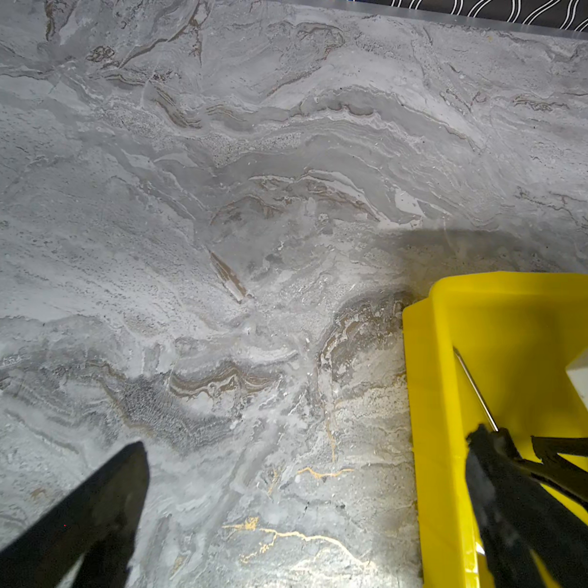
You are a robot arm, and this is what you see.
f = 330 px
Q1. To grab the bin located at (431, 406), do I steer left or right?
A1. right

Q2. Along the approach vector, what's the offset from the TCP to the bin located at (431, 406)? Measure in cm.
A2. 10.9 centimetres

Q3. How distant is the screwdriver located at (475, 388) from the gripper fingertips? Measure in cm.
A3. 24.5 centimetres

